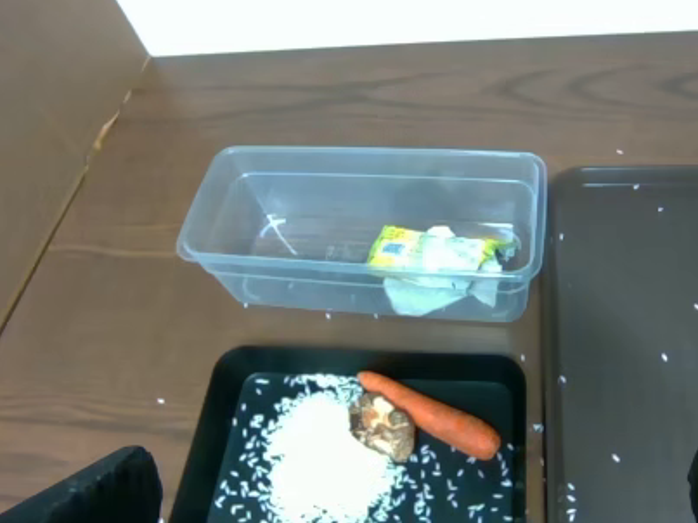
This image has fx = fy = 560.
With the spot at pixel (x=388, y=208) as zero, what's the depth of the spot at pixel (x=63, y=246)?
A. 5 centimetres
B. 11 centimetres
B.
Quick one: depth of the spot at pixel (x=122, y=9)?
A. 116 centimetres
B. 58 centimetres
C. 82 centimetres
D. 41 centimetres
C.
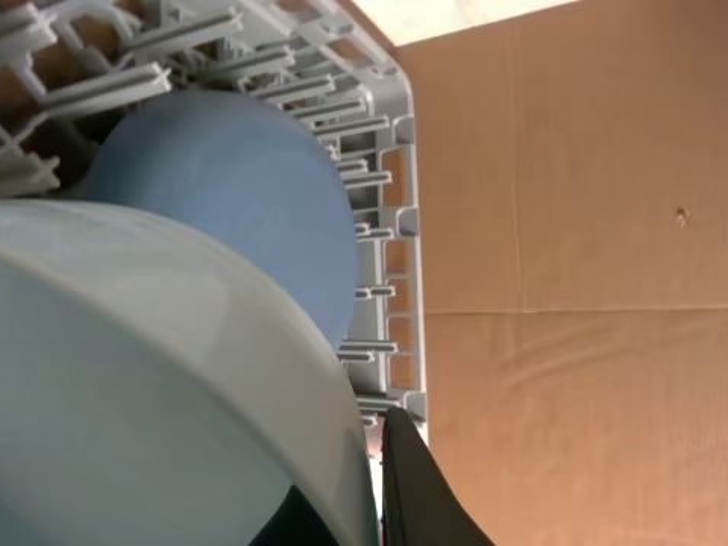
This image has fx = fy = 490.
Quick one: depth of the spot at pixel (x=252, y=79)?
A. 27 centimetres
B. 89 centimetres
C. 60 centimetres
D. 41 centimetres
D.
